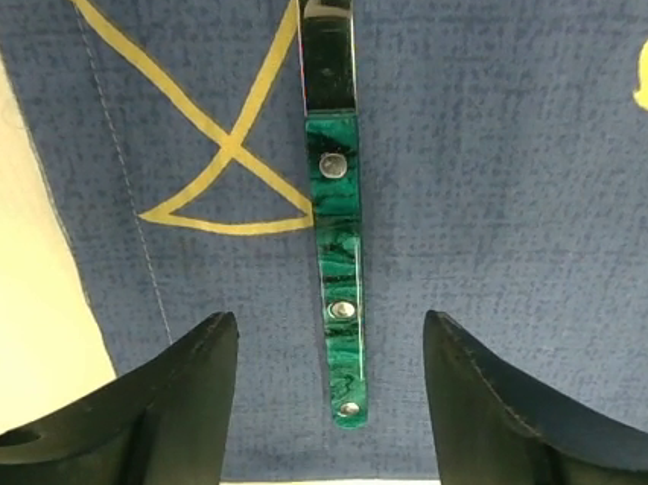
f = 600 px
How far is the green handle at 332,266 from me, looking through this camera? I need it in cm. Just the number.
15.7
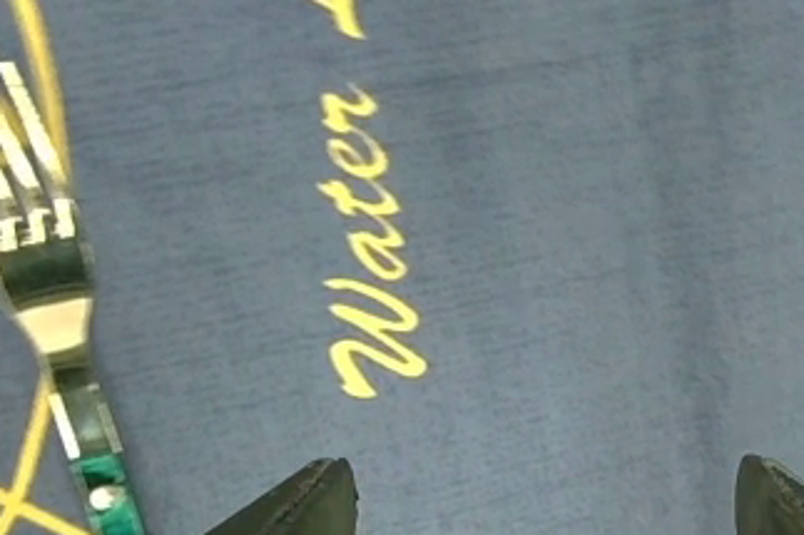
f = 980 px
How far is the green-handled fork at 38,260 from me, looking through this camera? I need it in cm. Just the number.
24.7
